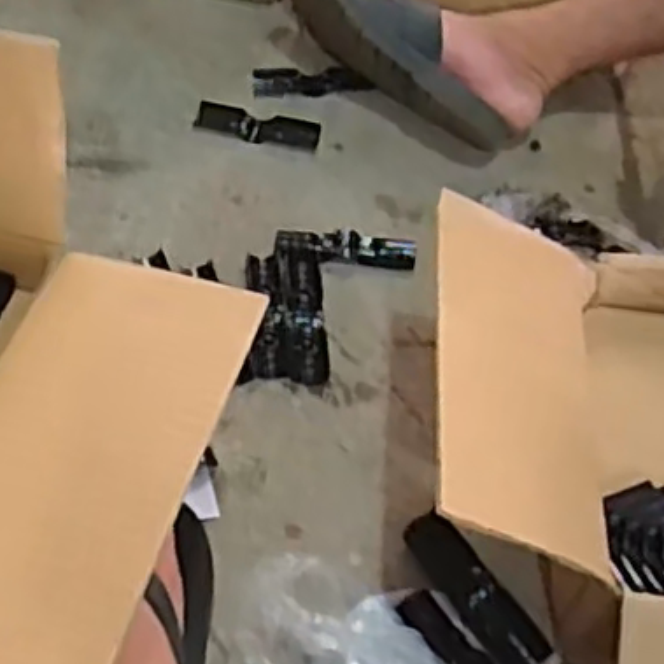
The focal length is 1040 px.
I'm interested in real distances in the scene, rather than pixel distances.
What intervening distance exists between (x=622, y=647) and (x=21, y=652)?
386mm

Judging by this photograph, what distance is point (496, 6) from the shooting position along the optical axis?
1050mm

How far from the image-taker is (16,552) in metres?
0.513

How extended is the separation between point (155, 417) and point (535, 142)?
672mm

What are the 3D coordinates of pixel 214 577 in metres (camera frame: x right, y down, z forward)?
(-0.091, 0.184, 0.798)

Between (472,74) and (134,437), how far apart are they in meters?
0.664

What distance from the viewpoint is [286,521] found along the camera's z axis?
0.843m

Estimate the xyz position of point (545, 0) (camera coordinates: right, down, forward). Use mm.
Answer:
(210, -330, 1040)

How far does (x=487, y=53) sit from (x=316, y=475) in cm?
47.6

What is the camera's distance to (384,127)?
1084mm

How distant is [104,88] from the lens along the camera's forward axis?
1135mm

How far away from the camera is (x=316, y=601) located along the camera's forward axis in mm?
787

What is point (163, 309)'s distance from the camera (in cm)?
58.7

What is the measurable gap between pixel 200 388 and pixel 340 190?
0.511 m

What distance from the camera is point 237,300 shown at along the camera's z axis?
1.962 feet

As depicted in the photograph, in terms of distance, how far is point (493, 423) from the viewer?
0.697 m

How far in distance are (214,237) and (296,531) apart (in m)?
0.302

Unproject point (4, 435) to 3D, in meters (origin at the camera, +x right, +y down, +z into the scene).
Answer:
(-0.178, 0.056, 0.553)
